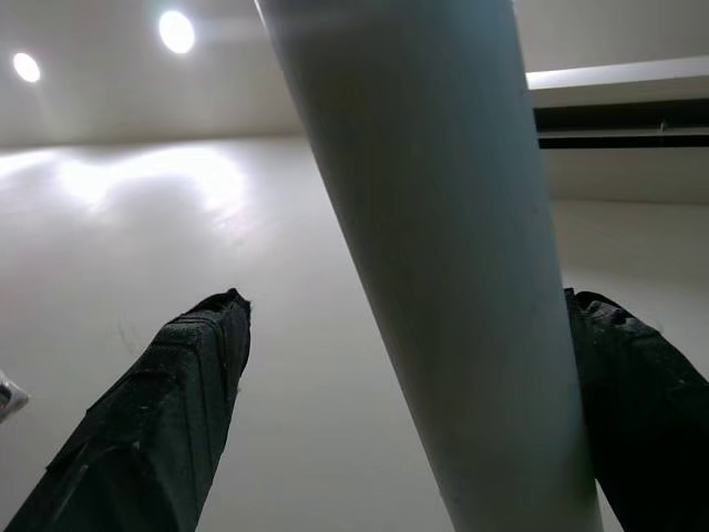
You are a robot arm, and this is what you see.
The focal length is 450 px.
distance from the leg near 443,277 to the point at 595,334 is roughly 3.1 cm
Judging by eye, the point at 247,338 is 10.1 cm from the camera.
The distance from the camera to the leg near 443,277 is 6.5 cm.
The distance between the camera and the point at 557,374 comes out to 7.2 cm.
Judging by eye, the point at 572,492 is 7.7 cm from the camera.
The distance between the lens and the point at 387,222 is 6.5 cm.
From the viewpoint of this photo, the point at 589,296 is 8.2 cm away.
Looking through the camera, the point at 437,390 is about 7.3 cm away.
